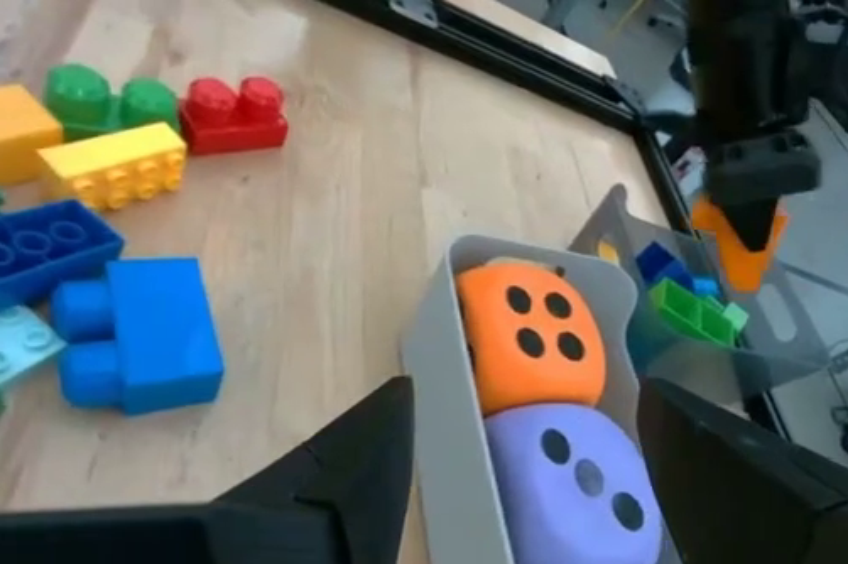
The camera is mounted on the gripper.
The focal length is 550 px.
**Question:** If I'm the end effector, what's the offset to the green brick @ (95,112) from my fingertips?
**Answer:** 0.212 meters left, then 0.052 meters up, then 0.204 meters forward

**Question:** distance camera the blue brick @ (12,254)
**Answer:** 0.225 meters

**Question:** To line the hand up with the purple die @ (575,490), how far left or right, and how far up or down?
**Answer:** 0.030 meters right, then 0.101 meters down

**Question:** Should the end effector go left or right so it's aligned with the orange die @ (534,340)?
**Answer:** right

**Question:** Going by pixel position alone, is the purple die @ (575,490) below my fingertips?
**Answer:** yes

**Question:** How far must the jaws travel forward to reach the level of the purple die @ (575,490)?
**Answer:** 0.097 meters

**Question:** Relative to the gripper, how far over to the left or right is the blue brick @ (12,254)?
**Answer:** 0.206 meters left

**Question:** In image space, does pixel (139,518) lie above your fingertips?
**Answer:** no

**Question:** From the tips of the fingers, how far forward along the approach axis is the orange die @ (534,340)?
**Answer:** 0.155 meters

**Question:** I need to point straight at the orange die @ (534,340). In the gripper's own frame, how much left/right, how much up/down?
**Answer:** 0.016 meters right, then 0.056 meters down

